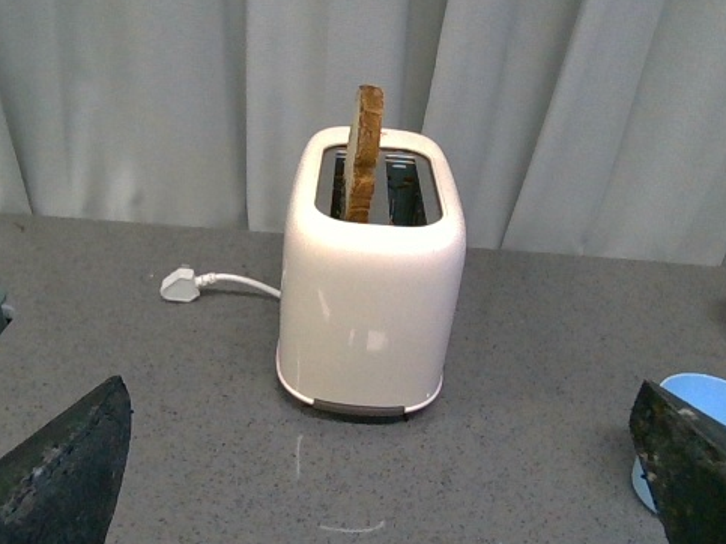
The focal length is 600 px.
1. how far forward must the claw go to be level with the cup
Use cm. Just the number.
24.7
2. What's the left-right separation from the fingertips to the cup? Use cm. Just the number. Positive means right.
27.1
